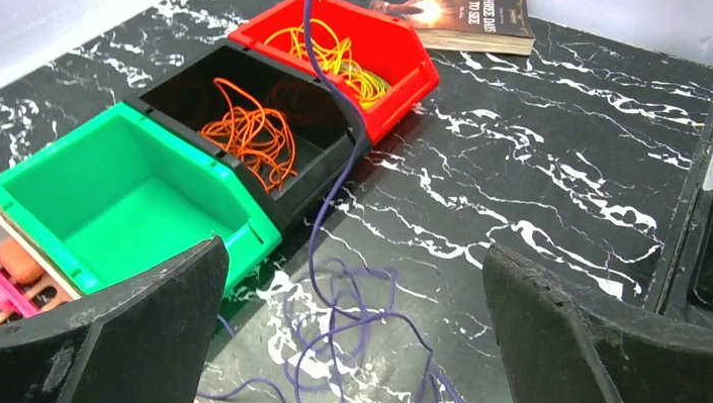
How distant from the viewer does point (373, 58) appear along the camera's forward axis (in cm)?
48.1

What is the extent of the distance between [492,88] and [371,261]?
26.1 centimetres

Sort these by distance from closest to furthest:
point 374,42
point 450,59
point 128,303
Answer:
1. point 128,303
2. point 374,42
3. point 450,59

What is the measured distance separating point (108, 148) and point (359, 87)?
0.832 feet

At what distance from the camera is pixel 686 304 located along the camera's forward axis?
0.328 meters

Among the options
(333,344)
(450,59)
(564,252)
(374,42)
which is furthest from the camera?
(450,59)

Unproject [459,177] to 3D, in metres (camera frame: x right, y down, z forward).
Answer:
(0.097, -0.023, 0.411)

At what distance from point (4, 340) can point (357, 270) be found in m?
0.295

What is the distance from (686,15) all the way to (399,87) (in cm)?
38.4

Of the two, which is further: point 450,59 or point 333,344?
point 450,59

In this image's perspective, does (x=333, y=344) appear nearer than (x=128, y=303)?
No

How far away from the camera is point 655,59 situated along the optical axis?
0.516m

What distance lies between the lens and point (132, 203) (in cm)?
40.1

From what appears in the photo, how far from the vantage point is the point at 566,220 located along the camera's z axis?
376mm

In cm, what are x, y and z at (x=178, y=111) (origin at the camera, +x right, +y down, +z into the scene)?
(-16.9, -8.6, 41.5)

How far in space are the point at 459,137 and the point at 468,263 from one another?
14.7 cm

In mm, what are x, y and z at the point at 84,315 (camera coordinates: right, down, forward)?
(-52, 22, 84)

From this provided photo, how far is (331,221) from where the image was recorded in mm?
384

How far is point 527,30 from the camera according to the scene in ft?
1.747

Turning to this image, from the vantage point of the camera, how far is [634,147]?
42.7cm

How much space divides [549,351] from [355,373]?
0.227 meters

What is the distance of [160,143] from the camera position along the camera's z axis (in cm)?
34.7

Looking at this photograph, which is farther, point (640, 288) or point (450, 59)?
point (450, 59)
